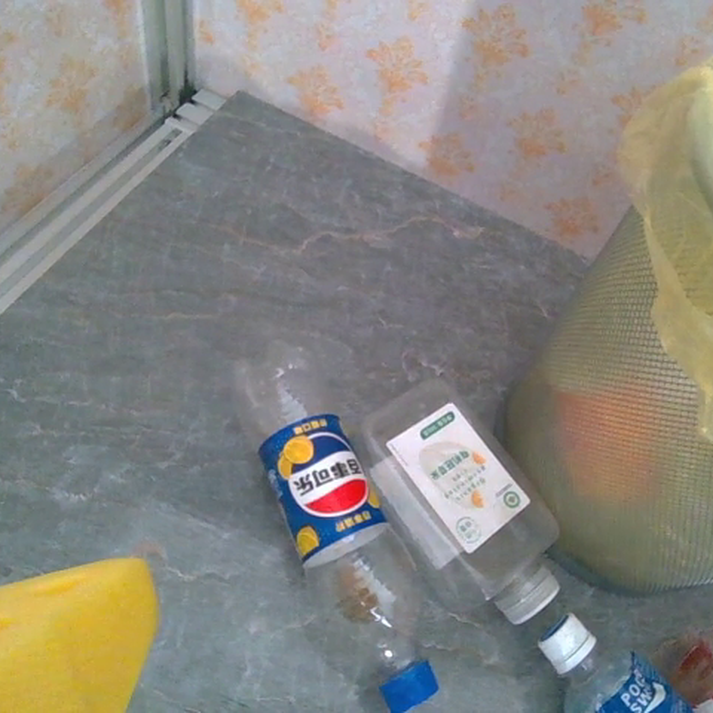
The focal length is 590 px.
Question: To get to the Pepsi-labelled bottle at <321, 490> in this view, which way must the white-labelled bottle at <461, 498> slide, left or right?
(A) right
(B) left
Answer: (B) left

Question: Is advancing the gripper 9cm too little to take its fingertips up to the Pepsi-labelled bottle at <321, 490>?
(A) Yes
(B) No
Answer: (A) Yes

